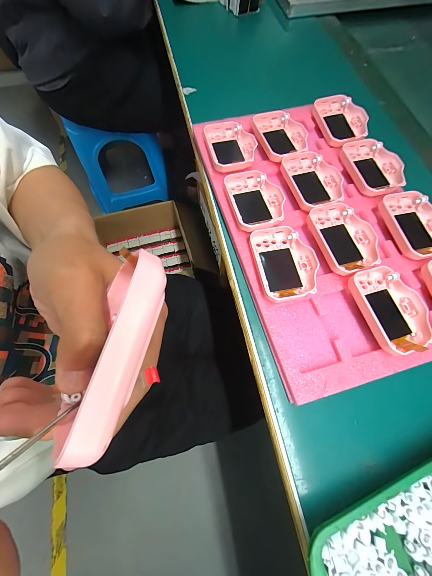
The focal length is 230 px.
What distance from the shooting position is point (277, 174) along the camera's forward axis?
0.307m

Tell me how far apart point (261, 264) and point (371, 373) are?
0.144m

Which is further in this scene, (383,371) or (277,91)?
(277,91)

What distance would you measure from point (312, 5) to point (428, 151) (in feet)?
1.302

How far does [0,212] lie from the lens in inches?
9.11

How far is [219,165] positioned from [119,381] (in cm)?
27.2

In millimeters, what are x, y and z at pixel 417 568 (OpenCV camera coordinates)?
(147, 205, 170)

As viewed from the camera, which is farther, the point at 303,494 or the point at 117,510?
the point at 117,510

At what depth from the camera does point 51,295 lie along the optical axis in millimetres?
110

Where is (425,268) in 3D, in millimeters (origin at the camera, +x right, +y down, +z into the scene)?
(222, -21, 246)

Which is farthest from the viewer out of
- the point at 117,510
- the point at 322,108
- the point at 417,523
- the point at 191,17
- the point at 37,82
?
the point at 117,510

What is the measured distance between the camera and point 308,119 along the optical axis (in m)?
0.346

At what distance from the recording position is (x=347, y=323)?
23.9cm

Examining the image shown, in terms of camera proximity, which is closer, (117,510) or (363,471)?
(363,471)

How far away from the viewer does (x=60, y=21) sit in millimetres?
553

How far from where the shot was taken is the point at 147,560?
73.1 cm

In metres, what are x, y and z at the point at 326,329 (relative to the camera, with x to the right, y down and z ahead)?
(0.112, 0.042, 0.235)

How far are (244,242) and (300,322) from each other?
4.16 inches

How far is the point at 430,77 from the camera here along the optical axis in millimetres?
435

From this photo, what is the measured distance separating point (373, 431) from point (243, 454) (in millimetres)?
1048

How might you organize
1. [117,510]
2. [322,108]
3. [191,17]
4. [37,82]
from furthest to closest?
1. [117,510]
2. [37,82]
3. [191,17]
4. [322,108]

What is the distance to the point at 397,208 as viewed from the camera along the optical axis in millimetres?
279

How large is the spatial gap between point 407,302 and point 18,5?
1000mm
